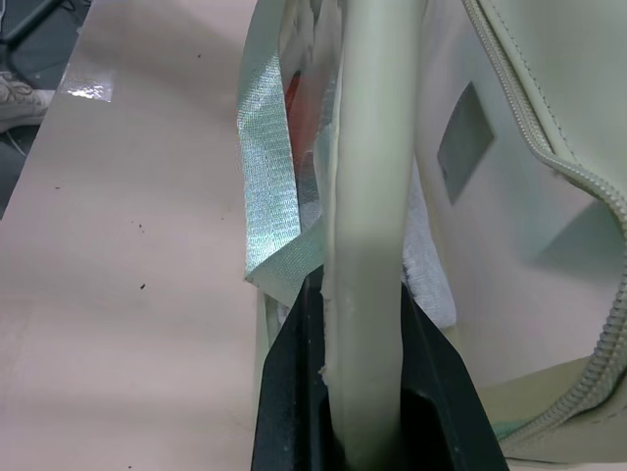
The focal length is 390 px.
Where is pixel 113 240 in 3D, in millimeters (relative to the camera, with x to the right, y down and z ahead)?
(-99, 3, 195)

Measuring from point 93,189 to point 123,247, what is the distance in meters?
0.039

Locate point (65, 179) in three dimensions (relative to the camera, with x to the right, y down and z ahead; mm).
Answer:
(-130, -30, 204)

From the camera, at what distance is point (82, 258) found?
0.613 feet

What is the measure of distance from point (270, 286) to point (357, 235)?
7.3 cm

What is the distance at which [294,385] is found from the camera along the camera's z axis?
0.205ft

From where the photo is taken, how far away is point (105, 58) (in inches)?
9.92

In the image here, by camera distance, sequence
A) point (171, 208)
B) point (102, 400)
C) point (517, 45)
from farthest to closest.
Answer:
point (171, 208) → point (102, 400) → point (517, 45)

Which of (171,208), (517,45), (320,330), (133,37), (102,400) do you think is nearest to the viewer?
(320,330)

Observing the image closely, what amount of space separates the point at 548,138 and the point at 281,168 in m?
0.083

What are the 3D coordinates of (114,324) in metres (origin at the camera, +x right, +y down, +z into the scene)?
(-0.089, 0.040, 0.176)

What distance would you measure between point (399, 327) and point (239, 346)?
139 mm

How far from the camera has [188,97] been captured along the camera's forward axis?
254mm

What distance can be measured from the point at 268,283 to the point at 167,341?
0.082 meters

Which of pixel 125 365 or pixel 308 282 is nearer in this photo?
pixel 308 282

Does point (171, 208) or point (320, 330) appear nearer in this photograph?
point (320, 330)

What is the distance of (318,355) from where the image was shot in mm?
64

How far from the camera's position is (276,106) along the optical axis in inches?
5.70

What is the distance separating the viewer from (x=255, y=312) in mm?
194

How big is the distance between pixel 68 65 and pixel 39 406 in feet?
0.658

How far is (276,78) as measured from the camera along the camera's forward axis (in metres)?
0.148

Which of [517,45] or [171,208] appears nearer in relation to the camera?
[517,45]

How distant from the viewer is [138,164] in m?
0.220
